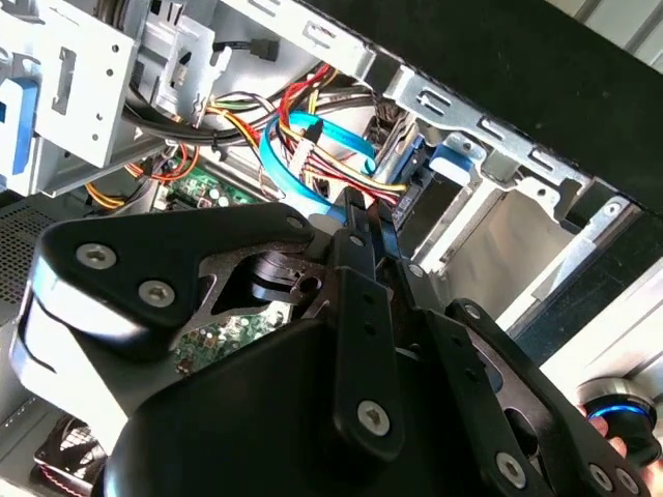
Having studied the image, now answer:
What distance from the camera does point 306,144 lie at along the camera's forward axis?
0.163 metres

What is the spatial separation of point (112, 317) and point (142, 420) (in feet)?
0.060

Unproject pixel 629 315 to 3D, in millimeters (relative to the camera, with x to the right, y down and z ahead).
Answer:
(259, 59, 351)

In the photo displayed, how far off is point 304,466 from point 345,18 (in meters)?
0.130

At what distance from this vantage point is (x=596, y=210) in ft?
0.502

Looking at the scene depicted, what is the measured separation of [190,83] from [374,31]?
171 millimetres

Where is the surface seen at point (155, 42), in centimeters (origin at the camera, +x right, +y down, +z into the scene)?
(-12.9, -15.2, 30.2)

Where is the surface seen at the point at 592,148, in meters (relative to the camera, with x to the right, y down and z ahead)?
(0.089, -0.034, 0.139)

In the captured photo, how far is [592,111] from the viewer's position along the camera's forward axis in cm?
13.4

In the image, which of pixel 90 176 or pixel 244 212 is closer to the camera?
pixel 244 212

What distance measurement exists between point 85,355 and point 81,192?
1.203ft

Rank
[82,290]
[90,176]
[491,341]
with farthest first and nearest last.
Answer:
[90,176] → [491,341] → [82,290]

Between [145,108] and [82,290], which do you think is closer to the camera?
[82,290]

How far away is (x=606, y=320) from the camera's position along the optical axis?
35.7cm

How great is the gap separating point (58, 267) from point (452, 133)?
0.138m

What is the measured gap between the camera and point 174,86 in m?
0.267

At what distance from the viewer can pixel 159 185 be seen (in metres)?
0.347

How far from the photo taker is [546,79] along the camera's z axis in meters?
0.132

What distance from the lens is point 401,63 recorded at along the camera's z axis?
0.467 ft

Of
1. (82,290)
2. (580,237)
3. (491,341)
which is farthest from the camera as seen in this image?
(580,237)

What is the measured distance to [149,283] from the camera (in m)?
0.073

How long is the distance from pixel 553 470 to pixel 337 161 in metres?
0.126

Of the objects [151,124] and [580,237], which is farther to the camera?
[151,124]
